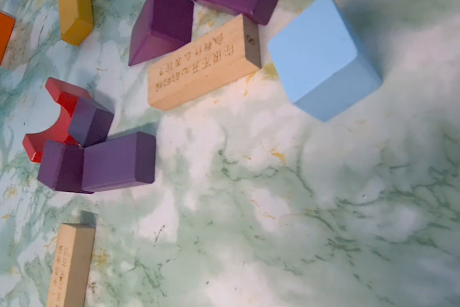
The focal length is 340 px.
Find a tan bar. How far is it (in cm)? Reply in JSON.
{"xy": [221, 56], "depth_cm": 17.4}
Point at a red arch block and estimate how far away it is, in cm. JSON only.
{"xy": [63, 92], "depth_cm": 24.6}
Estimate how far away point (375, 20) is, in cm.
14.4
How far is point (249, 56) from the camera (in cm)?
16.8
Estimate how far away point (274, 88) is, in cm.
16.8
